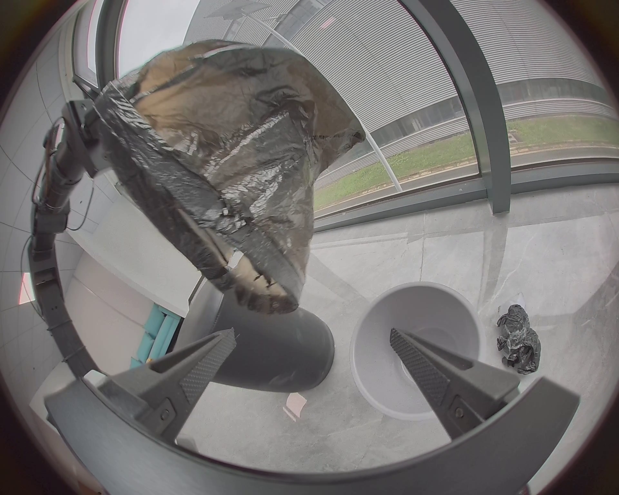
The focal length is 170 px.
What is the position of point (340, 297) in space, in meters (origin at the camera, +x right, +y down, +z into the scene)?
(0.129, 0.204, 0.674)

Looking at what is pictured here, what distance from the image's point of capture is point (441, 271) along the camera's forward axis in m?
0.437

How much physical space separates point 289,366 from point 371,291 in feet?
1.244

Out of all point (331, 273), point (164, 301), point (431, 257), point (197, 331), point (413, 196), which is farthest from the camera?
point (164, 301)

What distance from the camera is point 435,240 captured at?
0.505 m

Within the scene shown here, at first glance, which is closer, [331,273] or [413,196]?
[413,196]

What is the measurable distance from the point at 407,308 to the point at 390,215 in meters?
0.522

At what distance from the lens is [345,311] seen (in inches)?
24.19

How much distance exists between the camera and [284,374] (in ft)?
1.252

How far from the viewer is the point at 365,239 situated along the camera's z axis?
76.1 centimetres

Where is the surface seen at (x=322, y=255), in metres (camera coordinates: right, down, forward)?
(0.072, 0.038, 0.930)

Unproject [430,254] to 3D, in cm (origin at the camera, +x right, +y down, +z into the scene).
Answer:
(41.4, 2.0, 49.3)

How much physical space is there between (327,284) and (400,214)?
1.519 ft

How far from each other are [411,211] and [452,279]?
0.349 m

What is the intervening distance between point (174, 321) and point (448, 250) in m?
3.734

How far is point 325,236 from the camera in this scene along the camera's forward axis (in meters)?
1.019

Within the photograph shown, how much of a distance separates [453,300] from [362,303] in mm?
390

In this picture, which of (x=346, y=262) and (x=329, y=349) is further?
(x=346, y=262)

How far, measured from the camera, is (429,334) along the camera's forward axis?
34.5 cm

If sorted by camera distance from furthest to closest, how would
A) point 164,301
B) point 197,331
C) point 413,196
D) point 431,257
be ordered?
point 164,301 > point 413,196 > point 431,257 > point 197,331

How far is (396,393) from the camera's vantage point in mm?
249

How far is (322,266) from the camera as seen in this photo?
869mm

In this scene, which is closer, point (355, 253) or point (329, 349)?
point (329, 349)
